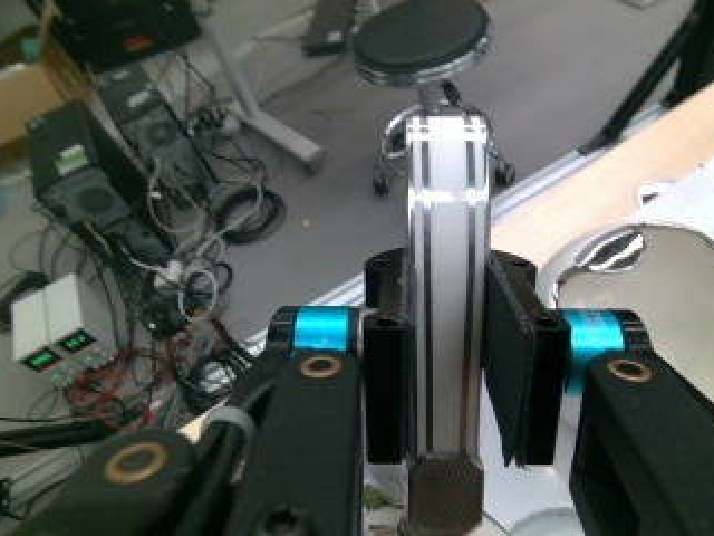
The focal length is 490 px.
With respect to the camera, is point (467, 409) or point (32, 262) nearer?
point (467, 409)

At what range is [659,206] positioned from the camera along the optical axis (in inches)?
15.86

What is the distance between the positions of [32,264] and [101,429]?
2.790ft

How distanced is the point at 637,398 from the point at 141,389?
4.353ft

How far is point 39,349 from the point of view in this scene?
1.203m

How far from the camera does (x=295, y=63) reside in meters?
2.053

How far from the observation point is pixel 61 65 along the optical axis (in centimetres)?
211.5

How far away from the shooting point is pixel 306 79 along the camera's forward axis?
6.416ft

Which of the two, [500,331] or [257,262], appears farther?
[257,262]

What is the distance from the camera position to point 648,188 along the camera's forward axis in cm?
43.8

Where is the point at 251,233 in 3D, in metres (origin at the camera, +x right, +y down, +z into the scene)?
(-0.310, -0.103, 1.472)

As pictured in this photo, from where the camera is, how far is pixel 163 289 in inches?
54.79

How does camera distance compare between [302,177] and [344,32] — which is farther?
[344,32]

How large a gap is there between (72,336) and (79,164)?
426mm

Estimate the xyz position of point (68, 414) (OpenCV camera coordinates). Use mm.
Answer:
(-722, 368, 1279)

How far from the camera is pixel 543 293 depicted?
26.2cm

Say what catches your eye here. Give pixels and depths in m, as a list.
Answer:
- knurled metal knob (445, 494): 0.087 m

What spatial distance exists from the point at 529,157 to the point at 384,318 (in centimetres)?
145.6
